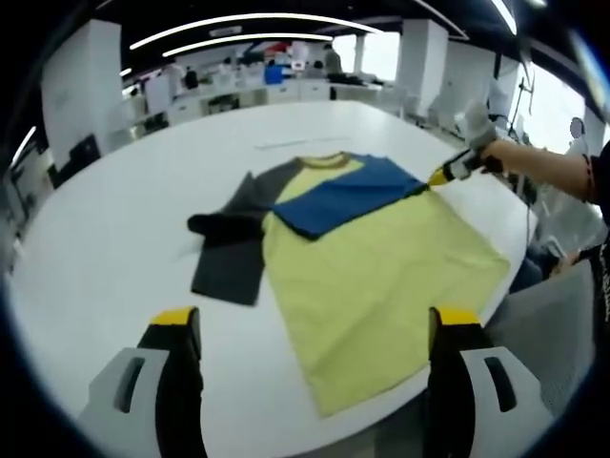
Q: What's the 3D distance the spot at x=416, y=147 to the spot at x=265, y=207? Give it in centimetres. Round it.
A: 54 cm
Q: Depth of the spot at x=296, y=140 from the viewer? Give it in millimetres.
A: 533 mm
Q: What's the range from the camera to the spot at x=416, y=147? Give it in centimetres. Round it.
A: 57 cm
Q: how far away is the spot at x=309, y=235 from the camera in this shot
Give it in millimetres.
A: 273 mm
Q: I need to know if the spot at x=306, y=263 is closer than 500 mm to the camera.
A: yes
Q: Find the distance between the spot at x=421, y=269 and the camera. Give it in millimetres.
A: 237 mm
